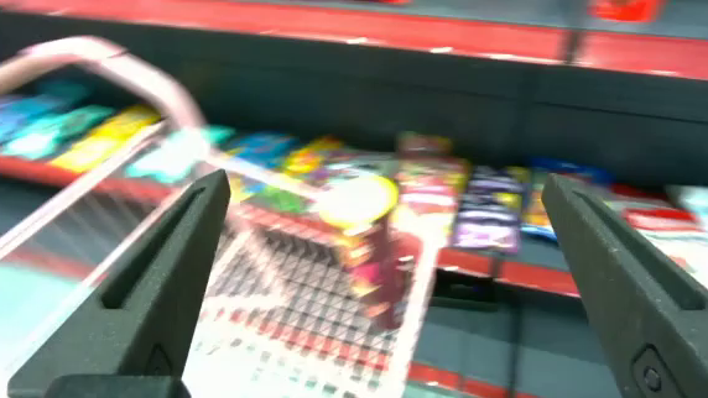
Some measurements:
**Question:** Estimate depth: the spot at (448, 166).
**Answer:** 92.7cm.

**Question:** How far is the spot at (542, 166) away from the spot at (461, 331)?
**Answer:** 49.4cm.

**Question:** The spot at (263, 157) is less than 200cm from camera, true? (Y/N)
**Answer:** Y.

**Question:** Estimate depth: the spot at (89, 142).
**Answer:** 104.3cm.

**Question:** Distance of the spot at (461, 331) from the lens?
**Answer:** 108.0cm.

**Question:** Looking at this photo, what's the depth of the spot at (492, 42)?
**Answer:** 49.6cm.

